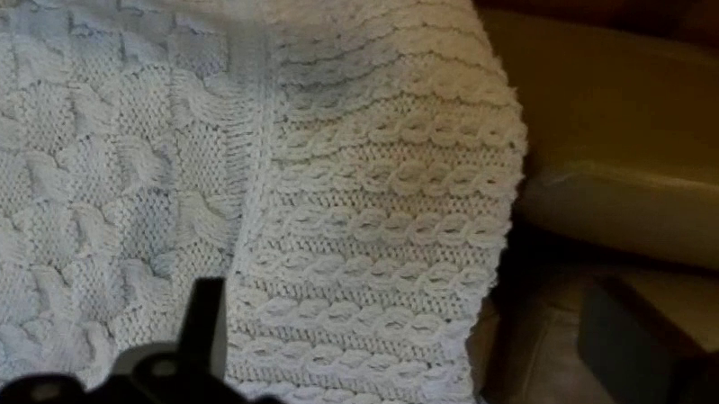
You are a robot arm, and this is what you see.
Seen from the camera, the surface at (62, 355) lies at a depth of 36.2 cm.
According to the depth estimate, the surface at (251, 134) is 35.6 cm from the camera.
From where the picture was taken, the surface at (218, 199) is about 36.0 cm away.
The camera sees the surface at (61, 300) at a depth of 35.0 cm.
